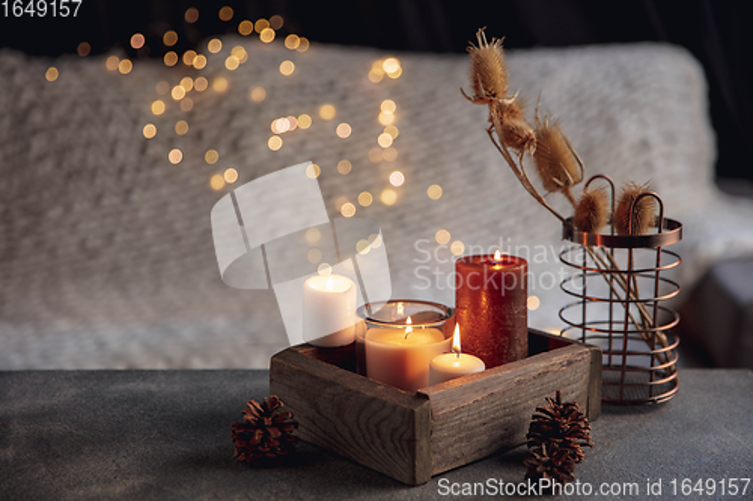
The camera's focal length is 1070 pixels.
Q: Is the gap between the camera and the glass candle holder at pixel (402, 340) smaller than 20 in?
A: No
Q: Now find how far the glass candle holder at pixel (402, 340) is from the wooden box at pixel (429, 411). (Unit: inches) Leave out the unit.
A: 3.8
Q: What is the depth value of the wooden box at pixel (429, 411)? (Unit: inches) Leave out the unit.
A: 34.2
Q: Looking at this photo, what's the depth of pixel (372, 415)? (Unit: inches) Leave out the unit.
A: 34.9
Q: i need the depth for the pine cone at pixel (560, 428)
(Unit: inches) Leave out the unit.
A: 35.9
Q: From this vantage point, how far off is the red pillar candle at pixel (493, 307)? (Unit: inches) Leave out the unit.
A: 37.8
